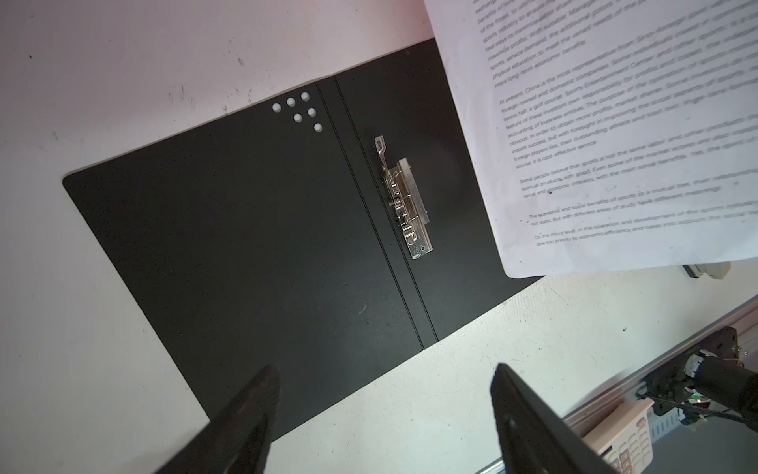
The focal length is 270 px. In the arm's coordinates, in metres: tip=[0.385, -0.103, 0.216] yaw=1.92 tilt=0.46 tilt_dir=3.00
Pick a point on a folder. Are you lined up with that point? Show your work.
Folder: at (245, 229)
Where the gripper would land: (335, 270)
Gap right in the image ≈ -0.089 m
Gap up in the image ≈ 0.043 m
Image right, in the arm's axes = (cos(yaw), sin(yaw)) = (cos(1.92), sin(1.92)) = (-0.342, 0.940)
Image up, in the arm's axes = (-sin(yaw), cos(yaw)) = (-0.940, -0.342)
Move = gap right × image right + gap up × image up = -0.089 × (-0.342, 0.940) + 0.043 × (-0.940, -0.342) = (-0.010, -0.098) m
Goal = tip + move = (0.385, -0.103) + (-0.010, -0.098) = (0.375, -0.201) m
Length of the move = √((-0.010)² + (-0.098)²) = 0.099 m
Lined up (within 0.02 m)? 0.099 ≥ 0.02, so no
